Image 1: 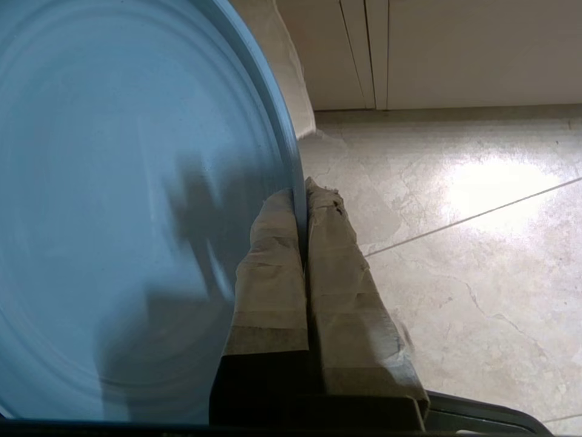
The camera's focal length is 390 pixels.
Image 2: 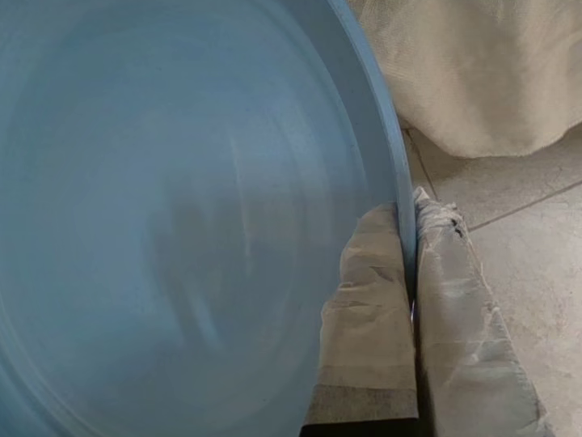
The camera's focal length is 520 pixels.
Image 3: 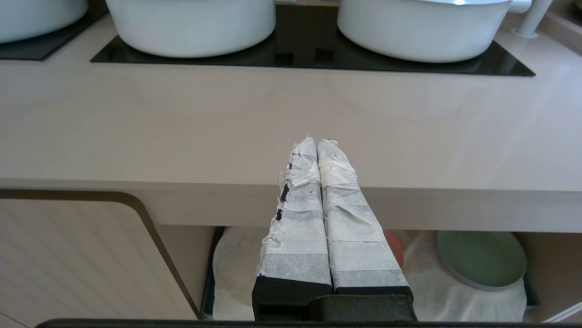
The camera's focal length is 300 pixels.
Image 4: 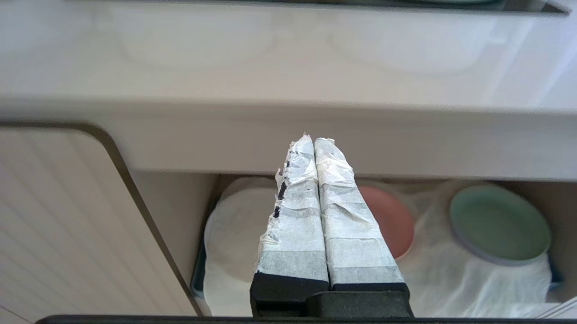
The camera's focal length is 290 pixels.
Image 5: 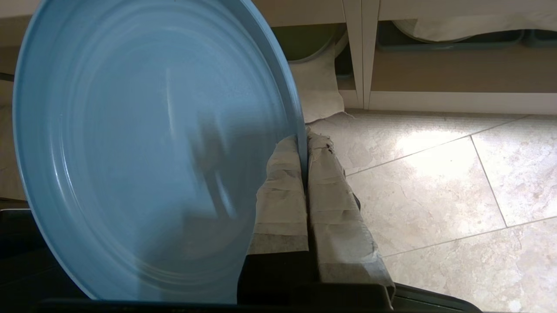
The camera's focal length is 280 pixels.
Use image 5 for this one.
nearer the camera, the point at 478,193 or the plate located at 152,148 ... plate located at 152,148
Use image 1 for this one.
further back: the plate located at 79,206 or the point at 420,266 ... point at 420,266
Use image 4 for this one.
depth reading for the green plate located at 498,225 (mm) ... 676
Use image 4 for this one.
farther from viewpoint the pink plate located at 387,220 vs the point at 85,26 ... pink plate located at 387,220
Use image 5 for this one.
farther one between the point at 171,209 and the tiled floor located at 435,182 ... tiled floor located at 435,182
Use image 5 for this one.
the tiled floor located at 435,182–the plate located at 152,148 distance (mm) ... 1014
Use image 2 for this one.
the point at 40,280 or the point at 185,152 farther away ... point at 40,280
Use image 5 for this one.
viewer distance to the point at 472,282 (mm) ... 958
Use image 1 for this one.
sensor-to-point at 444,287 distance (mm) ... 636
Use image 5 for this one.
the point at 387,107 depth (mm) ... 900
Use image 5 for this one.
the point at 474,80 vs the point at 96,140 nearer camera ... point at 96,140
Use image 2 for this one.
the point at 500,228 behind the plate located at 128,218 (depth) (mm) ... 436
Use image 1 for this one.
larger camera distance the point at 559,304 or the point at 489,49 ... point at 559,304
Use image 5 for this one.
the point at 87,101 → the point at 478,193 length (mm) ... 1104
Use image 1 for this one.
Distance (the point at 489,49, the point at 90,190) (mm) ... 348
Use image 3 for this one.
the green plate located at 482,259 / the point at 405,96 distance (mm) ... 517
